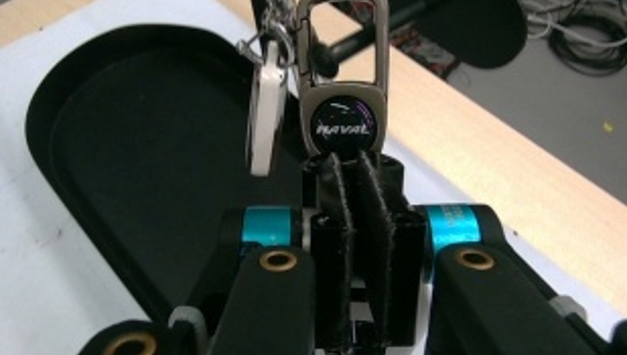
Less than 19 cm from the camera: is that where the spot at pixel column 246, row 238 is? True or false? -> True.
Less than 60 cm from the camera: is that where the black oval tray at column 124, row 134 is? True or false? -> True.
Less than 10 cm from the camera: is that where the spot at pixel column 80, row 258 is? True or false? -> False.
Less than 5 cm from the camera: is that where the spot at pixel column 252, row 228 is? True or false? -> False.
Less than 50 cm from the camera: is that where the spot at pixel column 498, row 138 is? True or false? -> True.
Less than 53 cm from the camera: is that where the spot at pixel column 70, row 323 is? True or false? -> True.
